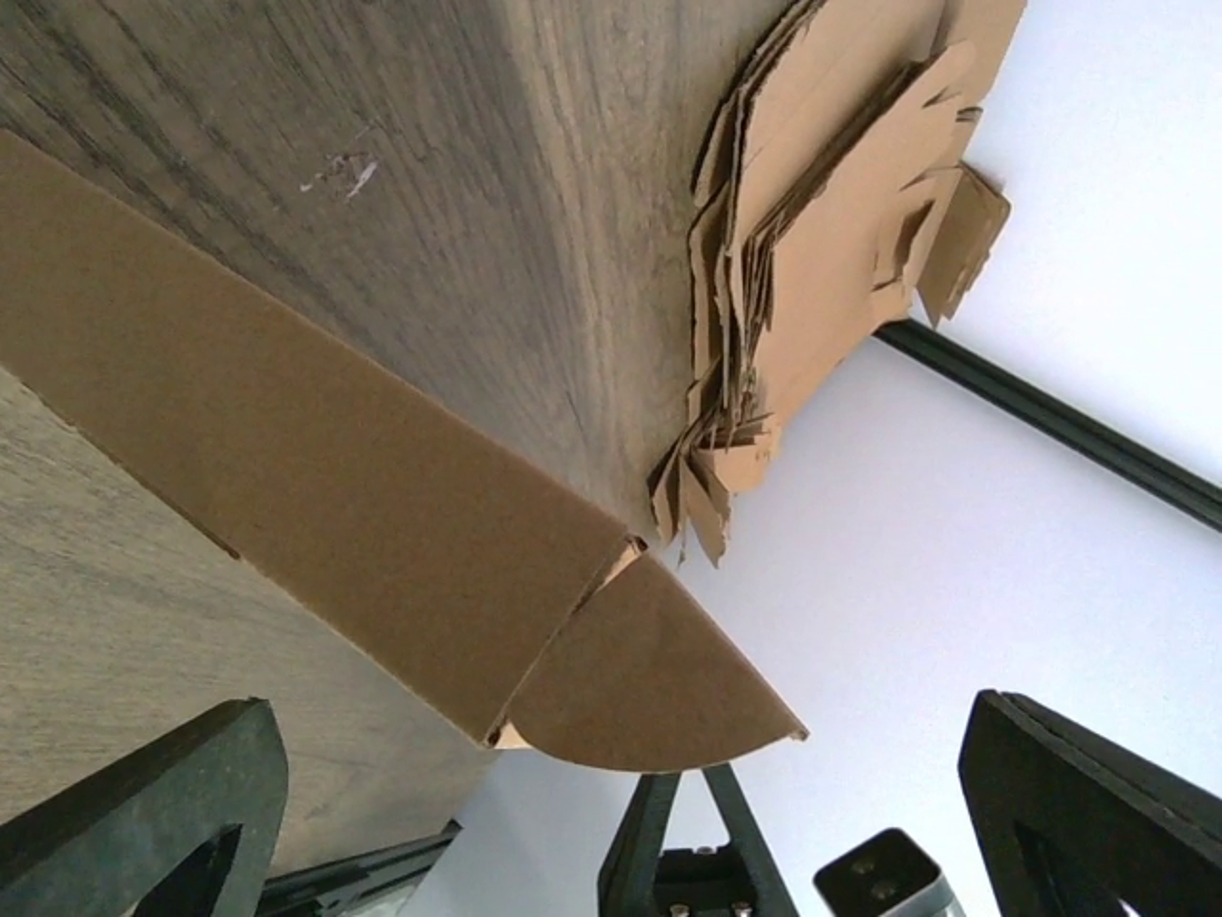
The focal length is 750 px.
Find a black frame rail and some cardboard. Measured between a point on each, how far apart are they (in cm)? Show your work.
Black frame rail: pixel (1169, 488), depth ≈ 78.1 cm
Cardboard: pixel (472, 574), depth ≈ 9.0 cm
Gap across the image ≈ 59.9 cm
Depth gap = 78.1 - 9.0 = 69.1 cm
Straight-line distance = sqrt(gap across the image^2 + depth gap^2) = sqrt(59.9^2 + 69.1^2) = 91.4 cm
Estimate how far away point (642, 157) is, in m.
0.31
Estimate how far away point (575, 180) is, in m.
0.28
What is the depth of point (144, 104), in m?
0.14
